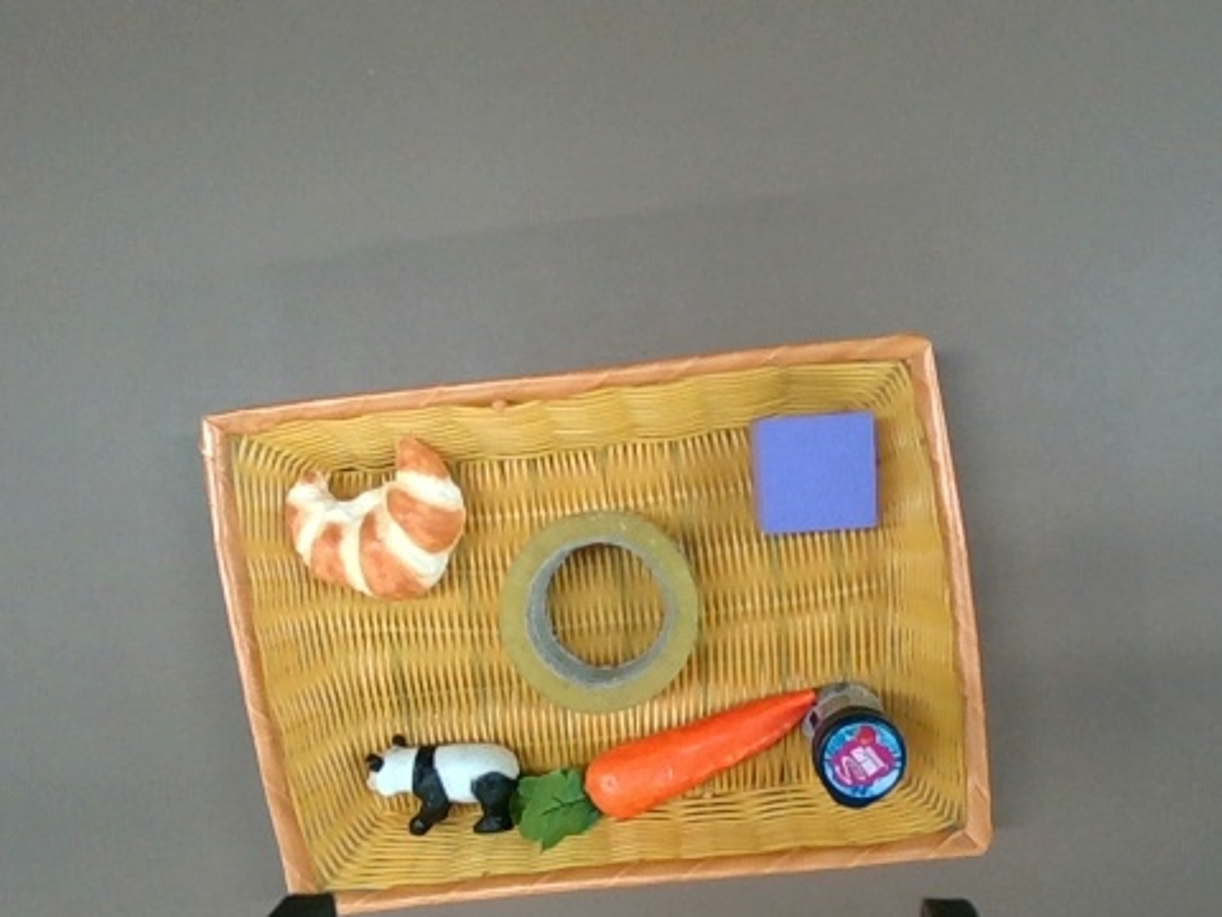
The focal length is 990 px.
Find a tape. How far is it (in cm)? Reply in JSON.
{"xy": [589, 689], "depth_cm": 55.6}
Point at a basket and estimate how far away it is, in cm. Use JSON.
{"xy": [344, 673], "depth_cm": 60.1}
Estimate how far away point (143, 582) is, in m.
0.606
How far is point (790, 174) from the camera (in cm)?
57.6
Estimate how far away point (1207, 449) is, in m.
0.586
